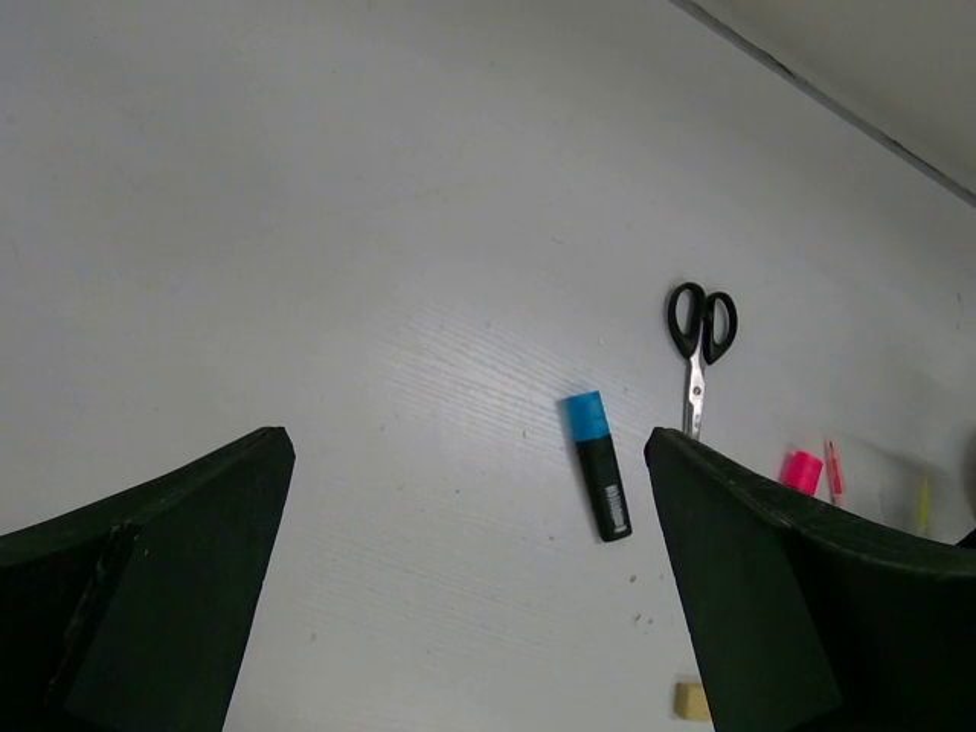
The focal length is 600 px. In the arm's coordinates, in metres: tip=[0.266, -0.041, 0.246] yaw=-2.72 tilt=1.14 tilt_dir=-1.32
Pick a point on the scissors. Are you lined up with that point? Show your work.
Scissors: at (696, 343)
Spot straight below the gripper: (349, 479)
Gap right in the picture ≈ 0.264 m
Gap up in the picture ≈ 0.106 m
Picture right, in the arm's axes = (cos(yaw), sin(yaw)) = (cos(-2.72), sin(-2.72)) = (-0.912, -0.409)
Picture up, in the arm's axes = (-sin(yaw), cos(yaw)) = (0.409, -0.912)
Move = gap right × picture right + gap up × picture up = 0.264 × (-0.912, -0.409) + 0.106 × (0.409, -0.912) = (-0.197, -0.205) m
Target = tip + move = (0.266, -0.041) + (-0.197, -0.205) = (0.069, -0.246) m
Length of the move = √((-0.197)² + (-0.205)²) = 0.284 m
Lined up (within 0.02 m)? 0.284 ≥ 0.02, so no
